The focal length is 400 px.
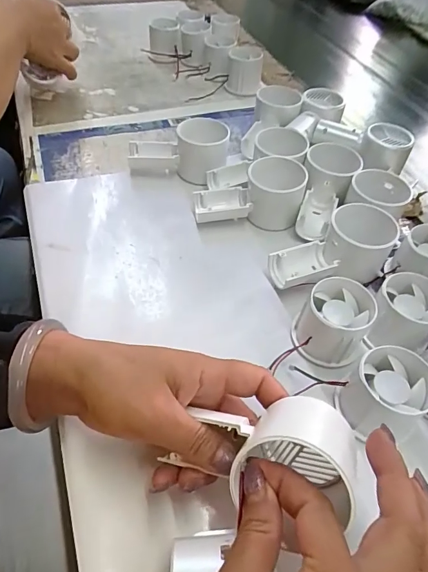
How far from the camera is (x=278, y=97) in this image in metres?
0.518

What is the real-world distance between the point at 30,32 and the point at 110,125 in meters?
0.132

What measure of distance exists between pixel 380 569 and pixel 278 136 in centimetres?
40.4

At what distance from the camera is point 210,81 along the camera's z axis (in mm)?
622

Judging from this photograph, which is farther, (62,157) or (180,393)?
(62,157)

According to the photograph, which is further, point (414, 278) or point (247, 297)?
point (247, 297)

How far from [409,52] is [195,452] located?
1048mm

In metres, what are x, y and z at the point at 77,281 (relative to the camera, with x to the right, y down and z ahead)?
(-0.126, -0.004, 0.365)

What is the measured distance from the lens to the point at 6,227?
0.877 m

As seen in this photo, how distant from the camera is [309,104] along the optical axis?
1.670 feet

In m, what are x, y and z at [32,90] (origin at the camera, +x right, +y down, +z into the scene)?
(-0.263, -0.284, 0.576)

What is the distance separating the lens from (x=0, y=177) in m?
0.881

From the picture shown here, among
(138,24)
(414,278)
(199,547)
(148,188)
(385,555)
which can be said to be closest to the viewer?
(385,555)

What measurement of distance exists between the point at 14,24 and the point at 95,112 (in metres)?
0.127

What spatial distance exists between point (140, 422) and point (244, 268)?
203 mm

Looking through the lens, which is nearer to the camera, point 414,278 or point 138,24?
point 414,278

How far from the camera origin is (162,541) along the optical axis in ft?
0.782

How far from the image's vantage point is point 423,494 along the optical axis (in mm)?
195

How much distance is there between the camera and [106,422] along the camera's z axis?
0.221 metres

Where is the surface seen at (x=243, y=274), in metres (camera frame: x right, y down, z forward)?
(0.028, -0.011, 0.379)

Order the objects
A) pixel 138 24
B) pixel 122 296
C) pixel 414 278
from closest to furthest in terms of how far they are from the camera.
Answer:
pixel 414 278 → pixel 122 296 → pixel 138 24

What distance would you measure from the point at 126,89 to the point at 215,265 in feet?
1.253

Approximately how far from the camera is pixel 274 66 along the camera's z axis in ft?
2.227
